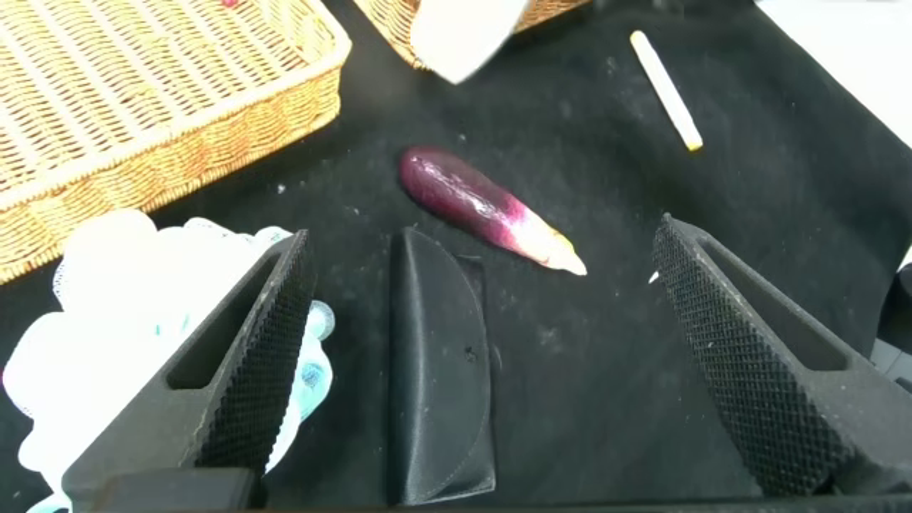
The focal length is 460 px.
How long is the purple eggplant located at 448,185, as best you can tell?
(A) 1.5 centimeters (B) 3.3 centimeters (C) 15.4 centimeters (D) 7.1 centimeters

C

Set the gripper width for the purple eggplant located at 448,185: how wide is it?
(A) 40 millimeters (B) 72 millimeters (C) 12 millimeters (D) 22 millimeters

A

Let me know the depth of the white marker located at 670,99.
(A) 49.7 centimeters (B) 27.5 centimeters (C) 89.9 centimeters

A

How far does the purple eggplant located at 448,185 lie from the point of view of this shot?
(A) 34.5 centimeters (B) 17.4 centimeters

A

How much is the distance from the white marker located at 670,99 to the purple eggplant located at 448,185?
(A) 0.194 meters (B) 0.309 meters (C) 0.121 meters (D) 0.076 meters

B

